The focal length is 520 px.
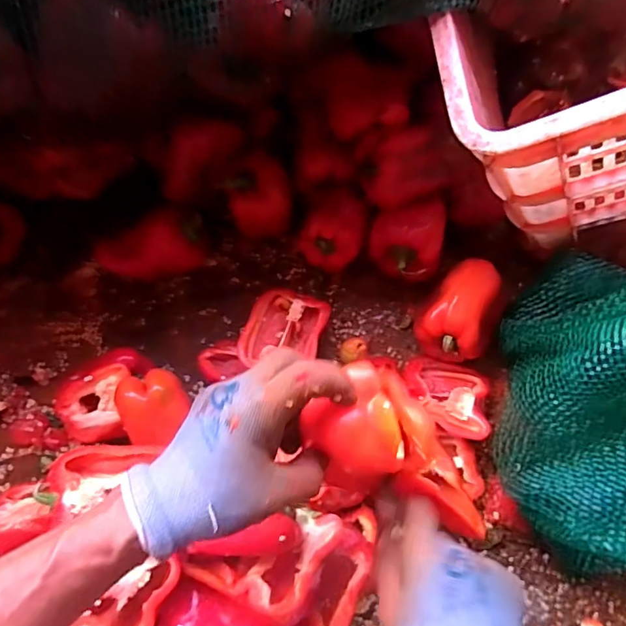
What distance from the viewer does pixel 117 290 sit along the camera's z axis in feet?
1.96

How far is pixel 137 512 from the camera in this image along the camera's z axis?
0.28m

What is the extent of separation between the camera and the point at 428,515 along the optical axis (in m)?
0.34

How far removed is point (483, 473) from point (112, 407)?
1.289ft

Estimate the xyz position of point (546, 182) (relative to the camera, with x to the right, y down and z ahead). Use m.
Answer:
(0.187, -0.104, 0.418)

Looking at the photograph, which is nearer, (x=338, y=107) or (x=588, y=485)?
(x=588, y=485)

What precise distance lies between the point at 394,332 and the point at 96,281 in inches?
13.67

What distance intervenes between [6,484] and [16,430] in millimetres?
57

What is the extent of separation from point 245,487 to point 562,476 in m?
0.32

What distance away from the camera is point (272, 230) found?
0.59 meters

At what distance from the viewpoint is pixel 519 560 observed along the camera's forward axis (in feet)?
1.71

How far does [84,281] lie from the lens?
0.60 meters

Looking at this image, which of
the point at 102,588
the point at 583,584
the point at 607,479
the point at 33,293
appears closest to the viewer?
the point at 102,588

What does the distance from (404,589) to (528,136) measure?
30.0cm

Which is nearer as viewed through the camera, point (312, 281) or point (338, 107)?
point (338, 107)

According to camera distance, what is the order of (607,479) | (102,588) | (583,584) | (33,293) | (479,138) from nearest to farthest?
1. (102,588)
2. (479,138)
3. (607,479)
4. (583,584)
5. (33,293)

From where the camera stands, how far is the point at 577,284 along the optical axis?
0.52 metres

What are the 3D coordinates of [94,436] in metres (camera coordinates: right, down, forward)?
(-0.222, 0.126, 0.524)

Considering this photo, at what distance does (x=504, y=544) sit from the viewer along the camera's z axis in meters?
0.52

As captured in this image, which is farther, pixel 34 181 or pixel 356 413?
pixel 34 181

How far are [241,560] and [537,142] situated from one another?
0.42 m

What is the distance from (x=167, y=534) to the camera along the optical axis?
0.899 feet

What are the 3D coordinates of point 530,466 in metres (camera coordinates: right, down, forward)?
(0.203, 0.143, 0.472)
